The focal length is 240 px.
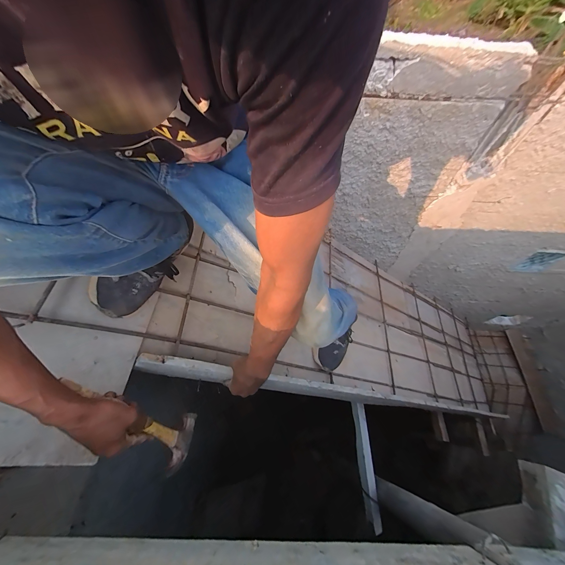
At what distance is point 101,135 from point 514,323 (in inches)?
109.71

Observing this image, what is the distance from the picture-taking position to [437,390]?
50.11 inches

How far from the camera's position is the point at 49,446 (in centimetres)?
38.9

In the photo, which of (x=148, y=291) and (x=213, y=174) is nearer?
(x=213, y=174)

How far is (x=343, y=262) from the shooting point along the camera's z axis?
1177mm

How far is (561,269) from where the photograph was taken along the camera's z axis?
134.5 centimetres

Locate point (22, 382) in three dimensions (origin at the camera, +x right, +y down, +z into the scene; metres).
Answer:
(-0.312, 0.120, 0.292)

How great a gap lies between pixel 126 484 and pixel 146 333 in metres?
0.84

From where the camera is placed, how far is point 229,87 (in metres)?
0.18

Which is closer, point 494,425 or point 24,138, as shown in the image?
point 24,138

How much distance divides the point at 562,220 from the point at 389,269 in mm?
705

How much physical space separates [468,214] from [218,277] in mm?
1057

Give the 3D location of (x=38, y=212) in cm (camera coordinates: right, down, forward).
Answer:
(-19.7, -5.6, 19.7)

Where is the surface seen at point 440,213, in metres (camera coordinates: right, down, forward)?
(0.671, -0.294, 1.037)

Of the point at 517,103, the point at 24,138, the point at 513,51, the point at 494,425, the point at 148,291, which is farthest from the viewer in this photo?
the point at 494,425

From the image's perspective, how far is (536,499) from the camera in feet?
1.38

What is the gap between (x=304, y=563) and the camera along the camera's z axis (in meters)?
0.30

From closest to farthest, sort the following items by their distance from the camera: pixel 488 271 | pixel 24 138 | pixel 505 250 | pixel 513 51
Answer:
1. pixel 24 138
2. pixel 513 51
3. pixel 505 250
4. pixel 488 271

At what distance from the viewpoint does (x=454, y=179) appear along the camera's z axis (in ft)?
2.96

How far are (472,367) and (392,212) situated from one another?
4.551 feet

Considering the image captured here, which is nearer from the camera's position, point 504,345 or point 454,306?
point 454,306

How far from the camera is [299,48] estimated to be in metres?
0.14

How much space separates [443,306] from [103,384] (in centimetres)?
198.0
